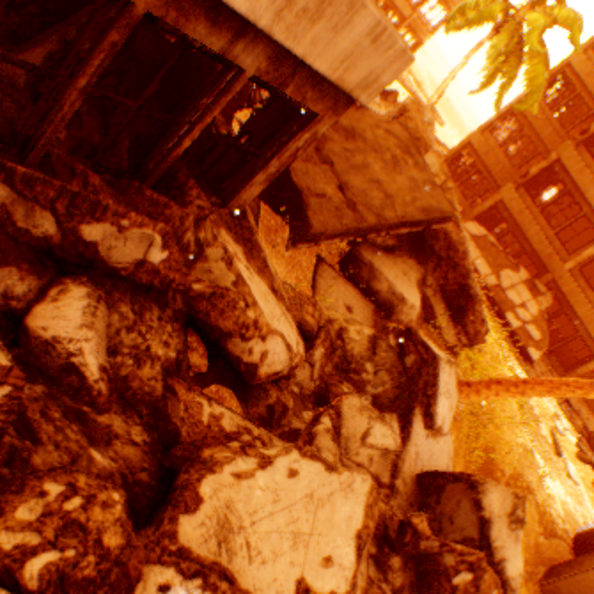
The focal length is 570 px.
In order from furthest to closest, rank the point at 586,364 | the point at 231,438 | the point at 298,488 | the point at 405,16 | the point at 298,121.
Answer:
the point at 405,16 > the point at 586,364 > the point at 298,121 > the point at 231,438 > the point at 298,488

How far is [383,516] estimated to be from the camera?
5678 millimetres

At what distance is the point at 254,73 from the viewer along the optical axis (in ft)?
18.3

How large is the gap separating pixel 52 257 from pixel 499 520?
5912 mm

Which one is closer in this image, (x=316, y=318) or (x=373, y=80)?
(x=373, y=80)

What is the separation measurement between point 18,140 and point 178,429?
2703 millimetres

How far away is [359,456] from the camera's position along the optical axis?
274 inches

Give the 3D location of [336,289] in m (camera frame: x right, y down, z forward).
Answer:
(0.64, -0.04, 9.97)

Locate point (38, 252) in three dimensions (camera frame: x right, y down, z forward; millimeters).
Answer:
(-2135, -335, 4679)

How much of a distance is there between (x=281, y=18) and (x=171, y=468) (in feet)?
12.2

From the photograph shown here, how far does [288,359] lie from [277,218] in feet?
13.4

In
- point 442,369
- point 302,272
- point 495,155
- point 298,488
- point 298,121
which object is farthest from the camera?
point 495,155

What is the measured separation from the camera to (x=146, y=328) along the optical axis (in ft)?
16.4

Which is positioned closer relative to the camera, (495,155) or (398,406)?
(398,406)

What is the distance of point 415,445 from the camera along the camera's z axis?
780 centimetres

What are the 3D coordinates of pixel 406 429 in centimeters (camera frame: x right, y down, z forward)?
(152, 189, 782)

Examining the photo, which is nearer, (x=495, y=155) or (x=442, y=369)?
(x=442, y=369)

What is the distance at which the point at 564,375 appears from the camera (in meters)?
29.7

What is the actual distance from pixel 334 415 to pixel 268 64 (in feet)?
12.7

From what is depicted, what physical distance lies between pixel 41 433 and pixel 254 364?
2.30 metres

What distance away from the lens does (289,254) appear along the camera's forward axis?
31.3 feet

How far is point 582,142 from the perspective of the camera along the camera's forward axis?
30.0m

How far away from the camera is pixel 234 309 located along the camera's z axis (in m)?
5.59
